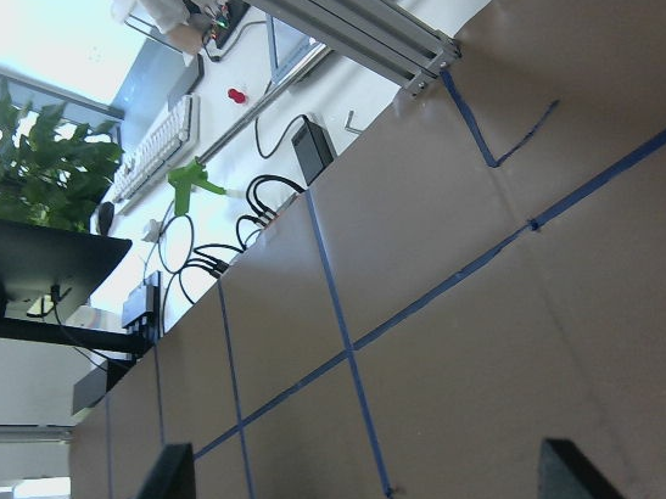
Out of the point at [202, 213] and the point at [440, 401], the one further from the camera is the point at [202, 213].
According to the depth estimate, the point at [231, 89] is 1.089 meters from the camera.
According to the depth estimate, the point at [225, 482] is 0.784 meters from the camera.
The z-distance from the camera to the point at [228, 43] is 1.212 meters.
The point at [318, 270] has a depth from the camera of 0.714 meters.
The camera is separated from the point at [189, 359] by 0.934 meters.
